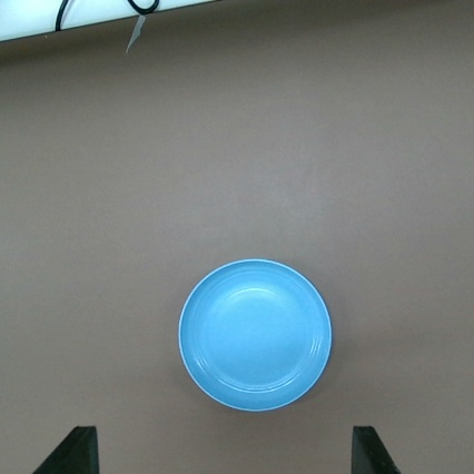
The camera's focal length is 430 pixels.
Question: The gripper must shift which way to line up with the blue plate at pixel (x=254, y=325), left or right? Tell me briefly.
Answer: Hmm, right.

Question: What is the forward (approach-axis) distance from the jaw tips to the blue plate? I need it in metres. Tell me briefly.
Answer: Close to 0.406 metres.

